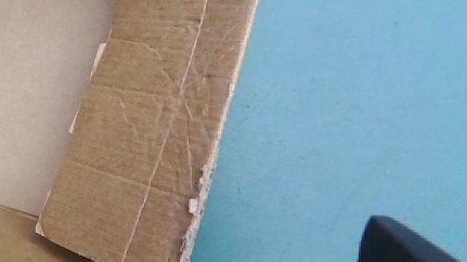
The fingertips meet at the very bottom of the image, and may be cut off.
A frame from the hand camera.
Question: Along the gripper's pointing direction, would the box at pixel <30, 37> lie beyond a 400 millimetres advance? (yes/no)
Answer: no

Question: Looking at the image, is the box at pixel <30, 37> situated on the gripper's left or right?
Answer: left

